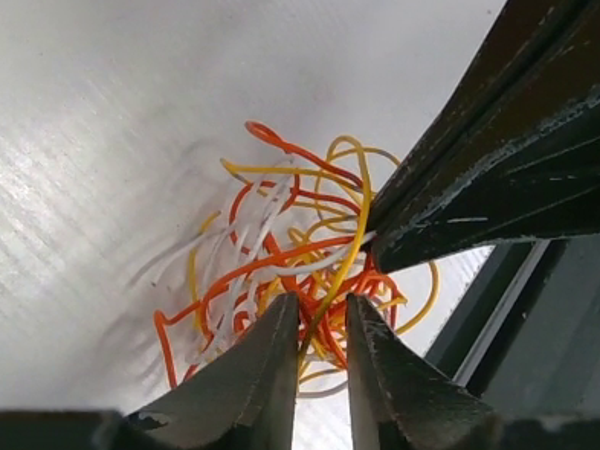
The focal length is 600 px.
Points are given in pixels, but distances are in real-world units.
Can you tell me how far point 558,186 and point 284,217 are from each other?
0.326ft

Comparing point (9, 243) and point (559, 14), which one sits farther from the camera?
point (9, 243)

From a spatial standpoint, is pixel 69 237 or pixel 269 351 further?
pixel 69 237

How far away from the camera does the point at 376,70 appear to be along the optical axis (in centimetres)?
24.7

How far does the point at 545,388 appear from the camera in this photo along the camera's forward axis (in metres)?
0.291

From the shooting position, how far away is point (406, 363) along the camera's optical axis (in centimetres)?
9.5

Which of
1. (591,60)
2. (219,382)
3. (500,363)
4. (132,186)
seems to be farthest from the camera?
(500,363)

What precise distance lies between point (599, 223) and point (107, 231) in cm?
13.8

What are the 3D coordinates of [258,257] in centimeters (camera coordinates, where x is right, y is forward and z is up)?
(-1.5, 20.5, -1.1)

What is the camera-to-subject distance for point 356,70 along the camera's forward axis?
0.241 meters

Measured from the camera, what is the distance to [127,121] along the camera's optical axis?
0.609 feet

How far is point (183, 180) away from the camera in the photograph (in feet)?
0.638

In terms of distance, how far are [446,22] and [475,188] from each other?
0.549 ft

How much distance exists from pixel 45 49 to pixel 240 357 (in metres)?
0.121

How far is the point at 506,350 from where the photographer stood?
0.915 feet

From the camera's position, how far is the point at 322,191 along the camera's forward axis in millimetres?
223

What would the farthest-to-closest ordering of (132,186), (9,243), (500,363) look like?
(500,363) → (132,186) → (9,243)

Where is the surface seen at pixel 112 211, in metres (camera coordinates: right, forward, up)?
(-0.057, 0.180, 0.004)

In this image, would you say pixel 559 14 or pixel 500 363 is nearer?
pixel 559 14

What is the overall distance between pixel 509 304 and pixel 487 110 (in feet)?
0.604

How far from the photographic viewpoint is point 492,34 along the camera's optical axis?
5.08 inches

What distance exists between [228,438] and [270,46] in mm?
179

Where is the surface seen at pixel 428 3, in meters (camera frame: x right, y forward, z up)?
(0.058, 0.269, 0.100)
